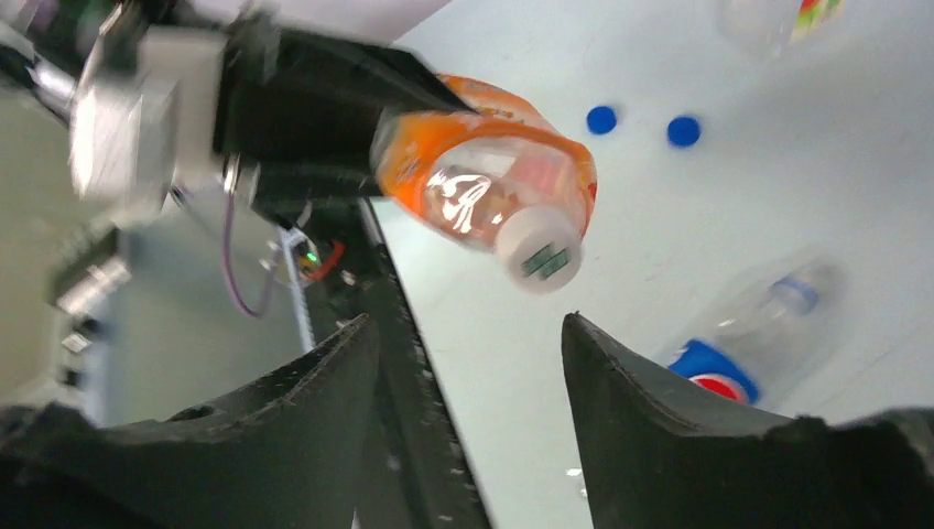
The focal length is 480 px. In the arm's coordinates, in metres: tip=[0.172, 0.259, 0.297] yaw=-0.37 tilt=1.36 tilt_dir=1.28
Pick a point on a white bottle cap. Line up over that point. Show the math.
White bottle cap: pixel (539, 251)
Spot straight below the gripper: (602, 432)
Offset right in the picture ~ 0.021 m, ignoring height (the point only appears left of the landing spot because of the viewpoint)
Offset up in the picture ~ 0.029 m
Picture right, in the arm's axes = (cos(yaw), sin(yaw)) = (cos(-0.37), sin(-0.37)) = (0.932, -0.362)
Picture up, in the arm's axes = (-sin(yaw), cos(yaw)) = (0.362, 0.932)
Move = offset right * picture right + offset up * picture up = 0.021 * (0.932, -0.362) + 0.029 * (0.362, 0.932) = (0.030, 0.019) m
New position = tip + move = (0.172, 0.259) + (0.030, 0.019) = (0.202, 0.278) m
Length of the move = sqrt(0.030**2 + 0.019**2) = 0.036 m
Lined up before the move (within 0.02 m)? 0.036 >= 0.02, so no
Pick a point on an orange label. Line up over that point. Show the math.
Orange label: pixel (409, 159)
Spot straight below the gripper: (602, 432)
Offset right in the picture ~ -0.033 m
Offset up in the picture ~ 0.084 m
Picture right, in the arm's axes = (cos(yaw), sin(yaw)) = (cos(-0.37), sin(-0.37)) = (0.932, -0.362)
Picture up, in the arm's axes = (-sin(yaw), cos(yaw)) = (0.362, 0.932)
Move = offset right * picture right + offset up * picture up = -0.033 * (0.932, -0.362) + 0.084 * (0.362, 0.932) = (0.000, 0.090) m
New position = tip + move = (0.172, 0.259) + (0.000, 0.090) = (0.172, 0.349) m
Length of the move = sqrt(0.000**2 + 0.090**2) = 0.090 m
Lined up before the move (within 0.02 m)? 0.090 >= 0.02, so no
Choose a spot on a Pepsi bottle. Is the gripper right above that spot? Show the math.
Pepsi bottle: pixel (760, 331)
Spot straight below the gripper: (602, 432)
Offset right in the picture ~ 0.133 m
Offset up in the picture ~ 0.068 m
Picture right, in the arm's axes = (cos(yaw), sin(yaw)) = (cos(-0.37), sin(-0.37)) = (0.932, -0.362)
Picture up, in the arm's axes = (-sin(yaw), cos(yaw)) = (0.362, 0.932)
Move = offset right * picture right + offset up * picture up = 0.133 * (0.932, -0.362) + 0.068 * (0.362, 0.932) = (0.149, 0.015) m
New position = tip + move = (0.172, 0.259) + (0.149, 0.015) = (0.321, 0.274) m
Length of the move = sqrt(0.149**2 + 0.015**2) = 0.150 m
Lined up (within 0.02 m)? 0.150 >= 0.02, so no
